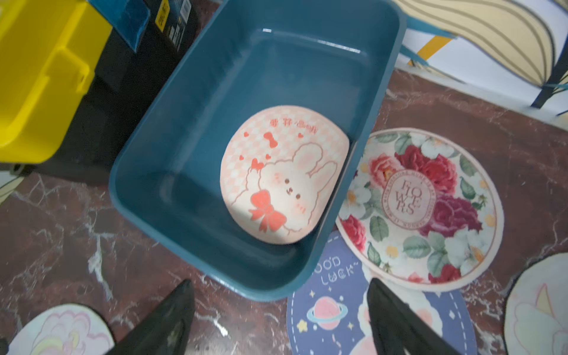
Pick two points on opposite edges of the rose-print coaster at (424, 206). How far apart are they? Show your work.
True size ~ 17.4 cm
Edge pixels: (397, 283), (453, 142)
Size in the image = sqrt((453 - 397)**2 + (283 - 142)**2) = 152 px
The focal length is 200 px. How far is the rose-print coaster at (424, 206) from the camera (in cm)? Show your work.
Distance = focal length * true size / size in the image = 200 * 17.4 / 152 = 22.9 cm
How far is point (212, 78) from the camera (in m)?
0.31
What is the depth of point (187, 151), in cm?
29.9
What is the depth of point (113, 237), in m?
0.28
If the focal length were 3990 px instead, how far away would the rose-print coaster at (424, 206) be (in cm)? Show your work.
Distance = focal length * true size / size in the image = 3990 * 17.4 / 152 = 456.8 cm
